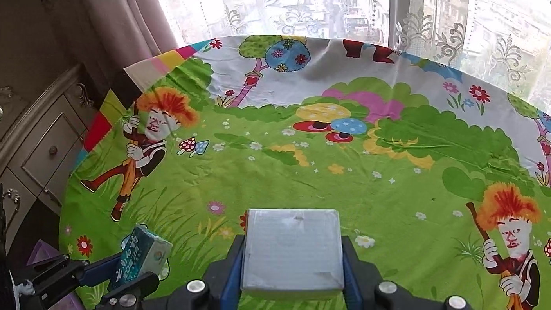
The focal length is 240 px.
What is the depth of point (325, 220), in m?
0.11
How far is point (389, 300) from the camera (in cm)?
6.5
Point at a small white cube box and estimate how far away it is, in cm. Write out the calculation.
Location: (292, 256)
Opposite edges: (244, 253), (342, 254)
Size in the image = sqrt((342 - 244)^2 + (254 - 253)^2) = 98 px
Physical size ≈ 4.2 cm
Distance = focal length * physical size / size in the image = 240 * 4.2 / 98 = 10.3 cm
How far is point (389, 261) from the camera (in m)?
0.23
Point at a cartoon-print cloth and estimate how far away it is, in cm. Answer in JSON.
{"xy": [401, 142], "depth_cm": 32.3}
